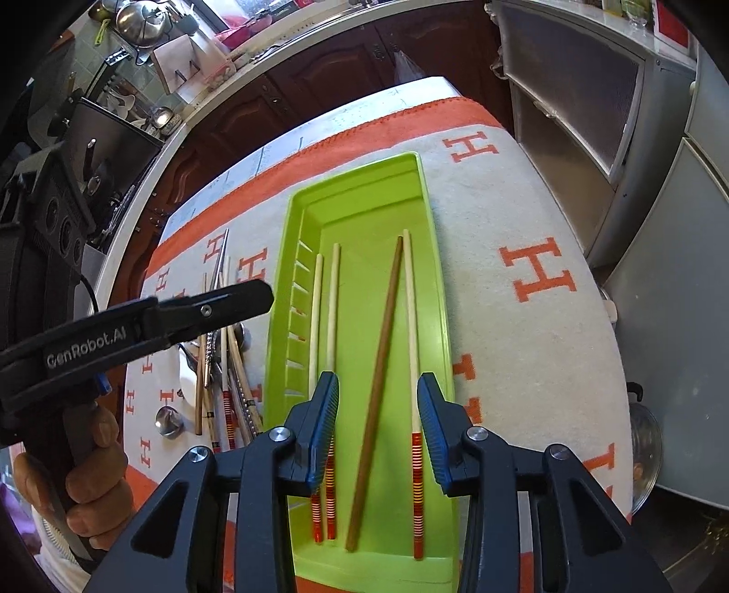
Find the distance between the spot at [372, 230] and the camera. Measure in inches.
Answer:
about 9.2 in
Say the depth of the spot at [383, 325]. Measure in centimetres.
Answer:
about 19.4 cm
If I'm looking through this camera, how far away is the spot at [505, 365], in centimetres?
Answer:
about 16.0 cm
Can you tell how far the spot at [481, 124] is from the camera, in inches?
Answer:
about 9.4 in
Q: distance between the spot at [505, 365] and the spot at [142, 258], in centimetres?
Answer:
about 79.2 cm
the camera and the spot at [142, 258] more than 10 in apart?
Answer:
yep
